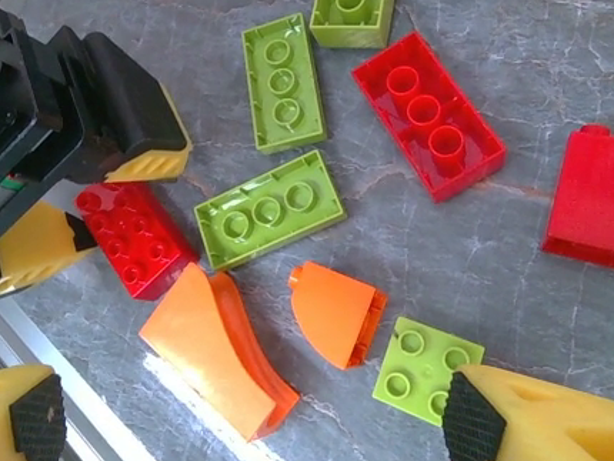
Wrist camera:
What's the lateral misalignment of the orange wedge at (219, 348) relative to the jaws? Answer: left by 1.3 cm
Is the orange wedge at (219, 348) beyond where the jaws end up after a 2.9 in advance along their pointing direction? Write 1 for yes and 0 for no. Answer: 1
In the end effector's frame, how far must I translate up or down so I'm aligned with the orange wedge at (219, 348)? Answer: down by 8.1 cm
